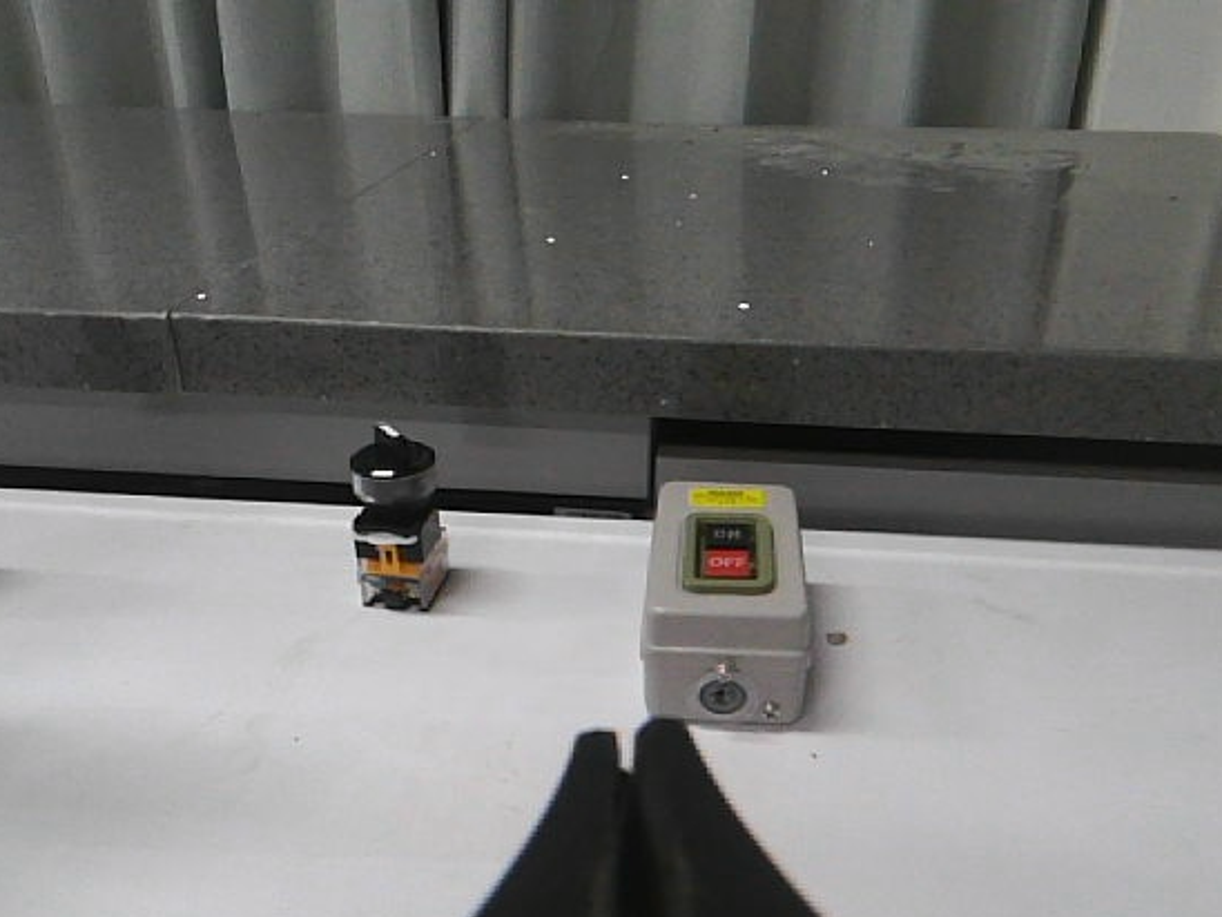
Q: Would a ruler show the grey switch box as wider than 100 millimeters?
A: No
